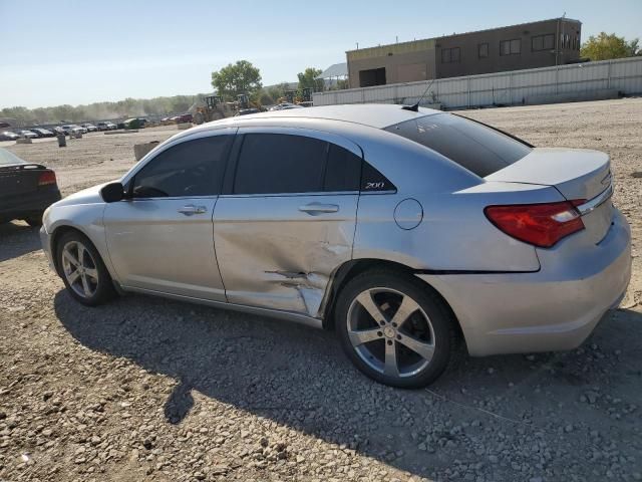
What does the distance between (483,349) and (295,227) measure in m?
1.36

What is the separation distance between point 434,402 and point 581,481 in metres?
0.88

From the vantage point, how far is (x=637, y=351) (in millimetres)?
3344

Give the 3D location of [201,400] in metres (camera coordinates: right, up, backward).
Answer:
(-0.78, -1.03, -3.35)

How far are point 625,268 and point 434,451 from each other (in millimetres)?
1535

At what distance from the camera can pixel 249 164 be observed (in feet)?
12.1

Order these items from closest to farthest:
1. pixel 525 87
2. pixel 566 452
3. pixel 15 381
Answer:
pixel 566 452 < pixel 15 381 < pixel 525 87

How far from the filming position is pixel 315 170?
3.37 meters

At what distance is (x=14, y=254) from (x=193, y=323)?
435 centimetres

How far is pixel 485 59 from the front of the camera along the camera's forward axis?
56156 millimetres

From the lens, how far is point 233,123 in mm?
3922

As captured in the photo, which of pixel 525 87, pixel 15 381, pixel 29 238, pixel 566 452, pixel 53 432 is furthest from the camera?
pixel 525 87

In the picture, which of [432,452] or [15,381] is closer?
[432,452]

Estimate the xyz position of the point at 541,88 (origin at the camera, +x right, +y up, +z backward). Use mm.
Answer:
(16654, 11494, -39062)

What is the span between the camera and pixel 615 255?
9.51ft

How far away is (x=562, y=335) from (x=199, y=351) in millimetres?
2551

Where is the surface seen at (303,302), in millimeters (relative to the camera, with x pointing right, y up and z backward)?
(-118, -413, -3457)

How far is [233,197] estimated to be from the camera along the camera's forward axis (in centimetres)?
368

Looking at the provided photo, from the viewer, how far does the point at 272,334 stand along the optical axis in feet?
13.5

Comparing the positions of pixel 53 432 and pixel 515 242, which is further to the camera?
pixel 53 432

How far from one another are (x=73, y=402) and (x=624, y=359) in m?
3.59

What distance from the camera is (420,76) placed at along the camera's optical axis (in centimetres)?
5934

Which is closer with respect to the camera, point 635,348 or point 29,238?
point 635,348
